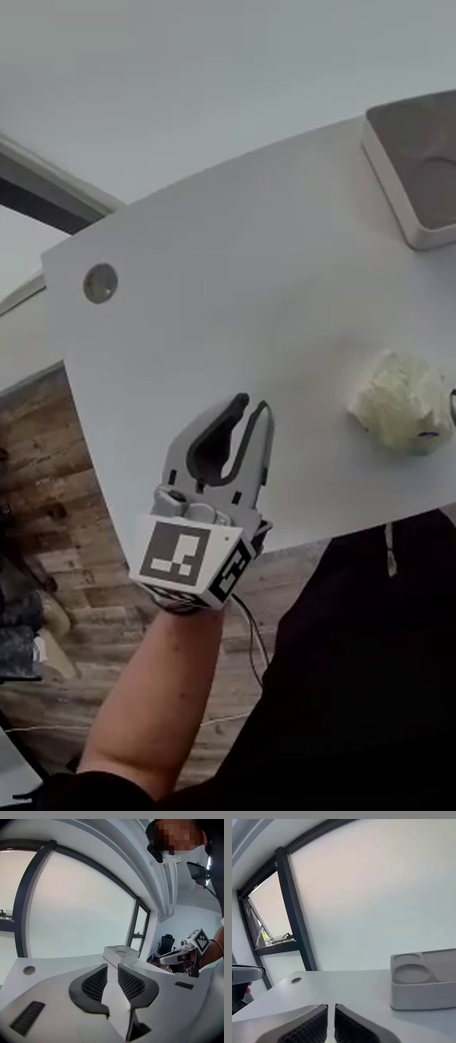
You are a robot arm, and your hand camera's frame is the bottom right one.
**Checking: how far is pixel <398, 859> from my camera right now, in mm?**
Pixel <398, 859> sits about 704 millimetres away.

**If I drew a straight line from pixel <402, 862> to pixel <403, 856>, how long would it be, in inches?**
approx 1.7 inches

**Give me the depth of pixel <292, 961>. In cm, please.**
Roughly 116.2 centimetres from the viewpoint.

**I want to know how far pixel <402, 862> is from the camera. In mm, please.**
It's roughly 702 millimetres from the lens.

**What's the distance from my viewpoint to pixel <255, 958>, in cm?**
The depth is 131.0 centimetres.

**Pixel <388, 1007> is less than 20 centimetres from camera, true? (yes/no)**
No.

